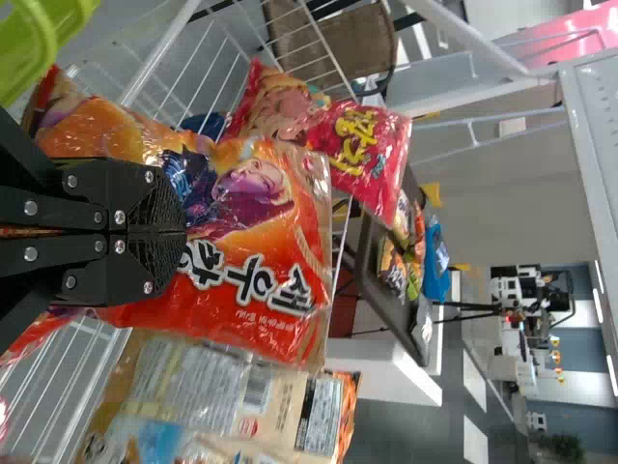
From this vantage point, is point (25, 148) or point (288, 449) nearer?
point (25, 148)

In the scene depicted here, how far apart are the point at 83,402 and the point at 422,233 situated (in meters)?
1.17

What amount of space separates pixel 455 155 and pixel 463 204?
270mm

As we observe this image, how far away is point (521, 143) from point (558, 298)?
804mm

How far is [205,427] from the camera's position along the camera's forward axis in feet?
0.88

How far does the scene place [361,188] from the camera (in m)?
0.43

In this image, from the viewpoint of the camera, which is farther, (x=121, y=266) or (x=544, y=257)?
(x=544, y=257)

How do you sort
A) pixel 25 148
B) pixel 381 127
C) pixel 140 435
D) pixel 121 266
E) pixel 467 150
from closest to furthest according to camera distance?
pixel 25 148 → pixel 121 266 → pixel 140 435 → pixel 381 127 → pixel 467 150

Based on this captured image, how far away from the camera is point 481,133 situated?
1790 millimetres

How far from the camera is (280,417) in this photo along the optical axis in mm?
278

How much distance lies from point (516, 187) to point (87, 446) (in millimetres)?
1925

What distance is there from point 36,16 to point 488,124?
1.89 metres

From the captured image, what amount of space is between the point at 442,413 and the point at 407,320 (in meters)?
3.07

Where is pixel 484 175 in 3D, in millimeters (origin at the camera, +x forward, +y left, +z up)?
(1837, -828, 264)

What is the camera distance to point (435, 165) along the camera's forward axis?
191.4 centimetres

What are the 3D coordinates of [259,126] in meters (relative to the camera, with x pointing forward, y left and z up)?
(0.430, 0.061, 0.117)

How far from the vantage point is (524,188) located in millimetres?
1779

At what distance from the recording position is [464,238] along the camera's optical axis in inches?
84.15

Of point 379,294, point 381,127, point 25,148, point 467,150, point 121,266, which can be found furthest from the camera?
point 467,150

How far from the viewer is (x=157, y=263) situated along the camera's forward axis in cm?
14.5

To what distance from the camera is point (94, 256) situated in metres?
0.12

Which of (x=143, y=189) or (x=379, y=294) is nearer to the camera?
(x=143, y=189)

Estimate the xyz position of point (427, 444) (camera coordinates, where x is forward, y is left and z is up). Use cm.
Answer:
(341.1, -102.9, -194.2)
